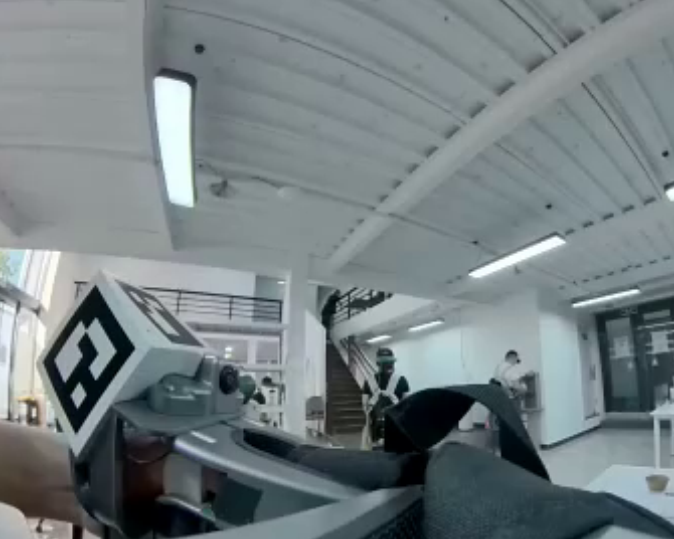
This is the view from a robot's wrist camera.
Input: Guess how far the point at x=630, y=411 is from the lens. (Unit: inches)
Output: 129in
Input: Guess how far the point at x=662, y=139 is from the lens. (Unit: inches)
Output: 58in
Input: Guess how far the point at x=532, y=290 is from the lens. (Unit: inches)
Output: 166in
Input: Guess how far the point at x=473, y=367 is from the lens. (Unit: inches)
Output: 176in
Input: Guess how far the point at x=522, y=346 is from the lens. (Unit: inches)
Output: 159in
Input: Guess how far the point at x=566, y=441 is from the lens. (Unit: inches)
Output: 139in
